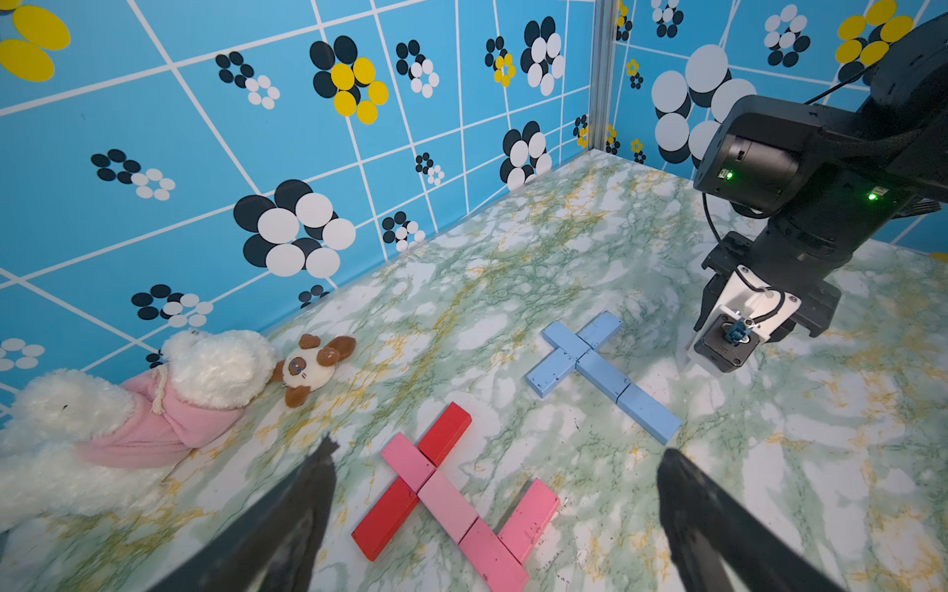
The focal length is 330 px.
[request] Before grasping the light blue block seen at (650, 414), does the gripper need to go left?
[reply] No
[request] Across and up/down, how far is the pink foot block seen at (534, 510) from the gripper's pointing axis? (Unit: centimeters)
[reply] Right: 4.3 centimeters; down: 24.1 centimeters
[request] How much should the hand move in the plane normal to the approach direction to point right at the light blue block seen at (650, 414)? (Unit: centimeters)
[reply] Right: 17.6 centimeters; down: 20.2 centimeters
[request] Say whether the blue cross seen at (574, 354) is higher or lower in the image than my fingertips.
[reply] Higher
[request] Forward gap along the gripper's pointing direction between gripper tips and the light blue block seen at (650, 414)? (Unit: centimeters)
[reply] Roughly 20.0 centimeters
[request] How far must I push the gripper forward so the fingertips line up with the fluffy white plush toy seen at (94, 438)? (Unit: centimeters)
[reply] Roughly 14.8 centimeters
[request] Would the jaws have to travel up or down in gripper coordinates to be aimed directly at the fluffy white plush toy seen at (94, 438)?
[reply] Down
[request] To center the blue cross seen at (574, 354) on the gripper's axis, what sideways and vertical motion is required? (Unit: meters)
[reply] Right: 0.110 meters; down: 0.188 meters
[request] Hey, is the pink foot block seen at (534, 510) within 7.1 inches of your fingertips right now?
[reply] No
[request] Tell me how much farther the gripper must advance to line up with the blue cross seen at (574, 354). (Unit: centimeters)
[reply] Roughly 28.0 centimeters
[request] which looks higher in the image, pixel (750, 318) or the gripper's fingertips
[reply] Pixel (750, 318)
